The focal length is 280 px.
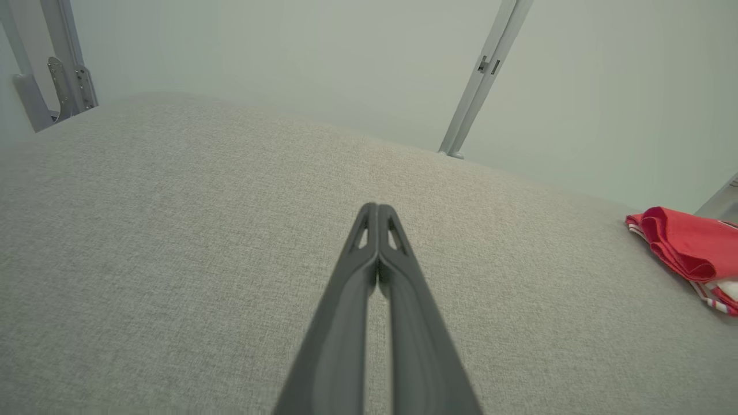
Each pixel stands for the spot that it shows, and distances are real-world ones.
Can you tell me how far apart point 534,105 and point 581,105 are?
12.4 centimetres

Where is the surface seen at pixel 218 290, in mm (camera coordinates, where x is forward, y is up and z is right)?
(184, -62, -98)

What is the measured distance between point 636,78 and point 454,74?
0.459 m

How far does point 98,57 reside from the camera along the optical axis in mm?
646

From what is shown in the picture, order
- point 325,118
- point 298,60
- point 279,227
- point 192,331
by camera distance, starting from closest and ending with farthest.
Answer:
point 192,331
point 279,227
point 298,60
point 325,118

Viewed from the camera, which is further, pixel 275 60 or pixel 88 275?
pixel 275 60

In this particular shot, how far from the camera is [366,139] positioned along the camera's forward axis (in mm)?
421

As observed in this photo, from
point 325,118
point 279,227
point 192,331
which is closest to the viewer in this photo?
point 192,331

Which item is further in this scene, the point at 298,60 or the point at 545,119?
the point at 545,119

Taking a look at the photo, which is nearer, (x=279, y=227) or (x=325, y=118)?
(x=279, y=227)

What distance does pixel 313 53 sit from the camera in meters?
0.642

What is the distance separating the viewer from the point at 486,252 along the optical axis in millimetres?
273

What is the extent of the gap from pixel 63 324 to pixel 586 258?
44.7 cm

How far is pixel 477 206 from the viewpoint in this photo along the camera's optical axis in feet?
1.096

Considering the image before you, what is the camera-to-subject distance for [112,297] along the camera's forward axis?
165mm

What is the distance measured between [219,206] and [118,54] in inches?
27.90

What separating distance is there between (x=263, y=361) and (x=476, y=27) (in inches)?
28.07

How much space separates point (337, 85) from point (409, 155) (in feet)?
1.187

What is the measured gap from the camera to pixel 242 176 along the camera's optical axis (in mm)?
275

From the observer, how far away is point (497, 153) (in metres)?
0.791

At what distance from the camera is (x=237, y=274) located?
195 millimetres

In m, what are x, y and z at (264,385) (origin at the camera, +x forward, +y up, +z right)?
(0.153, -0.105, -0.057)

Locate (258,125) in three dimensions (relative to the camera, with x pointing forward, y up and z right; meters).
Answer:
(0.369, 0.094, -0.144)
